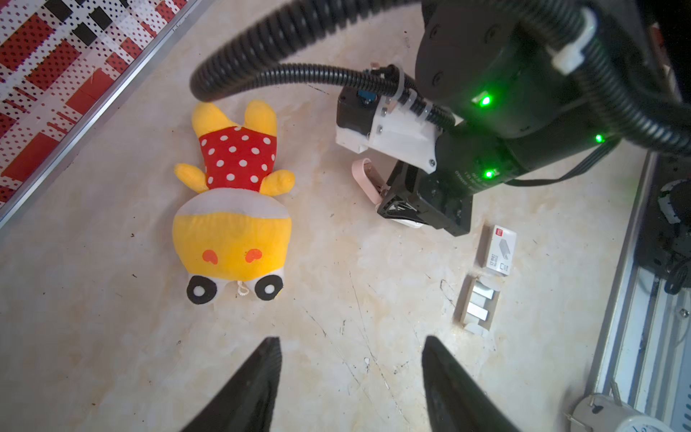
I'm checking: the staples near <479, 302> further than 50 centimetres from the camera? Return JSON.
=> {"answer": false}
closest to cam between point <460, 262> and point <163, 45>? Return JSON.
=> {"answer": "point <460, 262>"}
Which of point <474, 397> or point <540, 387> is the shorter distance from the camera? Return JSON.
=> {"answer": "point <474, 397>"}
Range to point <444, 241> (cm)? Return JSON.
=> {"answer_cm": 32.5}
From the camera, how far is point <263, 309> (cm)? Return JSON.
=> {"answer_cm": 29.7}
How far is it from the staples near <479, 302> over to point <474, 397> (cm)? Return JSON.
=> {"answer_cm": 28.0}
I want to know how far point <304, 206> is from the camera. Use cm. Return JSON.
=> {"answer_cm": 32.7}
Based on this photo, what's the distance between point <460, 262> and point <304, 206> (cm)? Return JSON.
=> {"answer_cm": 21.7}
